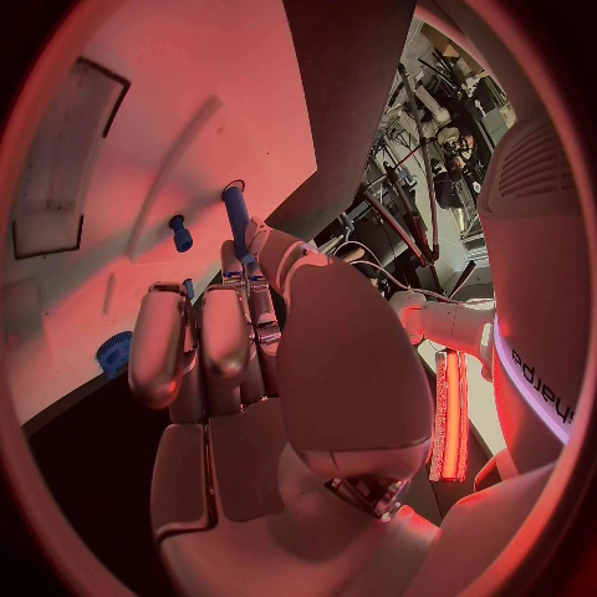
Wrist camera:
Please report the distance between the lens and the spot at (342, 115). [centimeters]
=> 13.6
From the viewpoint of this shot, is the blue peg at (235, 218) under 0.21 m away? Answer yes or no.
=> yes
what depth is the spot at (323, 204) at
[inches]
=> 14.6
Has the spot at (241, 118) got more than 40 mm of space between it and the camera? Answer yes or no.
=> yes
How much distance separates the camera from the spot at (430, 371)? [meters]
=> 1.576
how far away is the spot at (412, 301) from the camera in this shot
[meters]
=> 0.378
